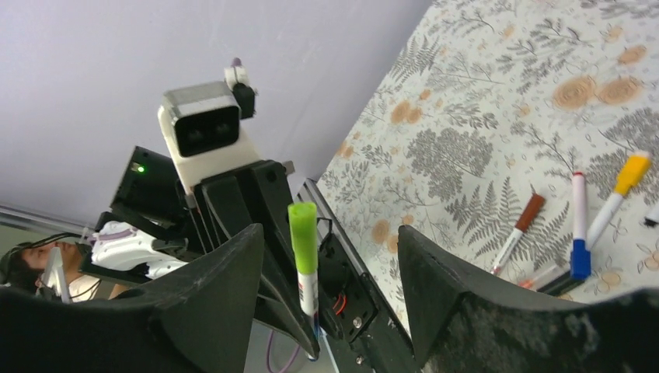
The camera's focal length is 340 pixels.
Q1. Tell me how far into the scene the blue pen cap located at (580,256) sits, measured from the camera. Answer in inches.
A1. 11.2

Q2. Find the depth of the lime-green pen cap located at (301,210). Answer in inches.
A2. 6.1

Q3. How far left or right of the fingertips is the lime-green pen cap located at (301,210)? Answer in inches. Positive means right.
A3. -0.5

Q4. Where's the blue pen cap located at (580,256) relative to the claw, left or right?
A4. right

